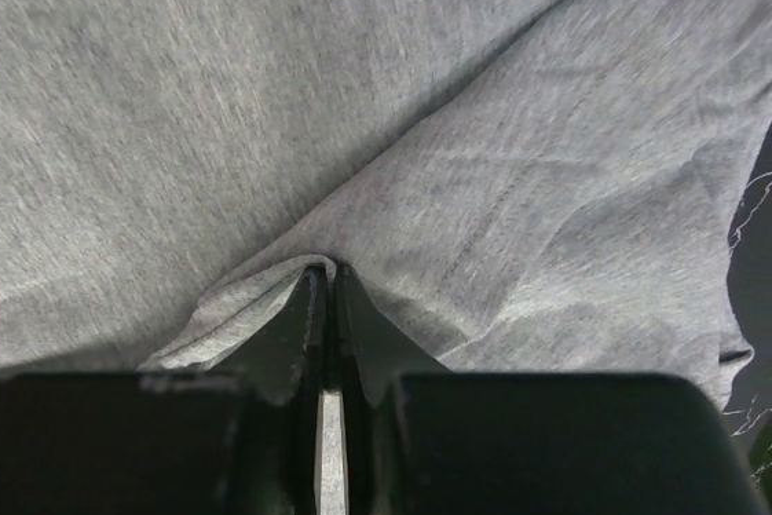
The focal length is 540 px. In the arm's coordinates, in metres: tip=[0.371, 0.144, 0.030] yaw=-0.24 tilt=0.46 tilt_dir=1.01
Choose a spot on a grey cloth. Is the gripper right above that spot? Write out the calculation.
Grey cloth: pixel (483, 90)
Going straight down, the gripper lands at: (330, 279)
Error right in the image ≈ 0.044 m
Error up in the image ≈ 0.049 m
Image right, in the arm's axes = (cos(yaw), sin(yaw)) = (cos(-0.24), sin(-0.24)) = (0.971, -0.238)
Image up, in the arm's axes = (-sin(yaw), cos(yaw)) = (0.238, 0.971)
Move = error right × image right + error up × image up = 0.044 × (0.971, -0.238) + 0.049 × (0.238, 0.971) = (0.054, 0.037) m
Target = tip + move = (0.371, 0.144) + (0.054, 0.037) = (0.425, 0.181) m
Distance to move = √(0.054² + 0.037²) = 0.065 m
Lined up (within 0.02 m)? 0.065 ≥ 0.02, so no
